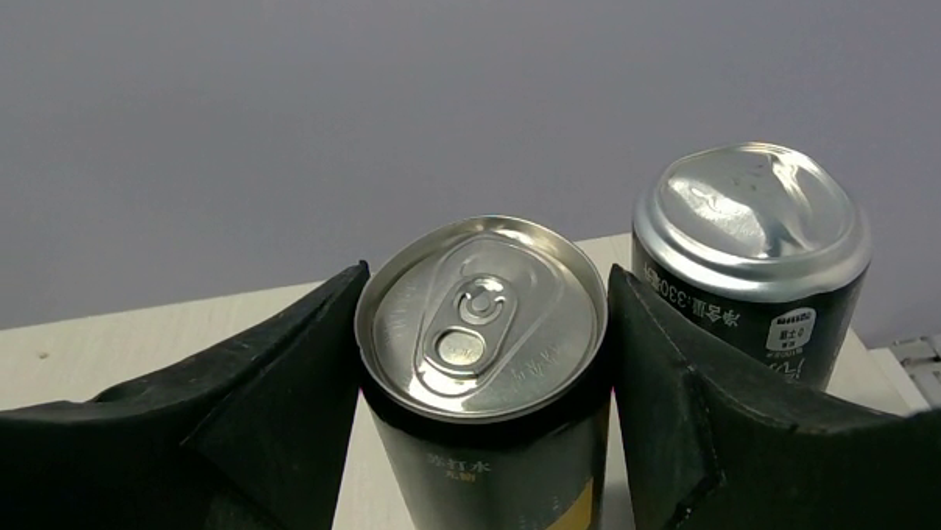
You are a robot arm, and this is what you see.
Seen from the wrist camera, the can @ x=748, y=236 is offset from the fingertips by 2.3 inches to the right.
